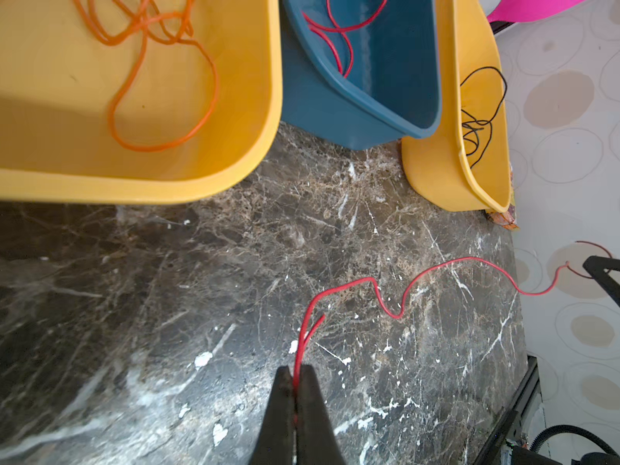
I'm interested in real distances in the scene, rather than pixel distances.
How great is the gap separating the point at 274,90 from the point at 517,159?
0.731m

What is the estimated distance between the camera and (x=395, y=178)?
289 millimetres

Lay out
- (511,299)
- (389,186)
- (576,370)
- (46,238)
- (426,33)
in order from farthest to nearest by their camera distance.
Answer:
(576,370)
(511,299)
(389,186)
(426,33)
(46,238)

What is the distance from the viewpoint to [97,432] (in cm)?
10.6

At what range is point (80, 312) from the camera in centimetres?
10.6

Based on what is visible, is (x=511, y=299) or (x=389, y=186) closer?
(x=389, y=186)

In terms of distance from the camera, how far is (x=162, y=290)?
12.8 cm

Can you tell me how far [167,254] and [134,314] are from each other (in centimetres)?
3.0

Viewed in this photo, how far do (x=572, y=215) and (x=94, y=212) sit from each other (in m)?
0.788

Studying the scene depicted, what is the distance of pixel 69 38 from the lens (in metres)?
0.108

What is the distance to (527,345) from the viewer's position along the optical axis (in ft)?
2.085

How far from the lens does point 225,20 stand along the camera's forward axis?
12.8 cm

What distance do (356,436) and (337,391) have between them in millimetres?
42

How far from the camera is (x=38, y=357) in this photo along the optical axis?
0.096 metres

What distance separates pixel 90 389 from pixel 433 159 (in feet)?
0.972

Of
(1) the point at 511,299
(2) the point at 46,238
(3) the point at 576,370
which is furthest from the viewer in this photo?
(3) the point at 576,370

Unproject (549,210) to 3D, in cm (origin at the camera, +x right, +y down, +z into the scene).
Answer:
(51.6, -4.4, 59.9)

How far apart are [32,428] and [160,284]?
0.213 feet

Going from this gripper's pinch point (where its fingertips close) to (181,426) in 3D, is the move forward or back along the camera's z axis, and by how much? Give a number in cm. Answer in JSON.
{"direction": "forward", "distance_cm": 3.4}

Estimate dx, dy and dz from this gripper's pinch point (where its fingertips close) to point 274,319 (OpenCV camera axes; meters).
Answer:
(-0.017, 0.003, 0.077)

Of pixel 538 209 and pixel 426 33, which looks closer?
pixel 426 33

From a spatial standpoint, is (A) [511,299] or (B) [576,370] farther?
(B) [576,370]

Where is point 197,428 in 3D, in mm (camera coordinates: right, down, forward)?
(-59, 96, 132)

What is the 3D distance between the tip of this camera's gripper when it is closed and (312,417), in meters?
0.026

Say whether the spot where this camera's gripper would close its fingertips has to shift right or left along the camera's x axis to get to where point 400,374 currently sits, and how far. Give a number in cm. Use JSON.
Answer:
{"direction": "right", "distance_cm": 9.4}

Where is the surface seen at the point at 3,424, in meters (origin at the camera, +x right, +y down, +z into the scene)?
(-0.113, 0.066, 0.088)

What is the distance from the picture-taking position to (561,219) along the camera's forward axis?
586 millimetres
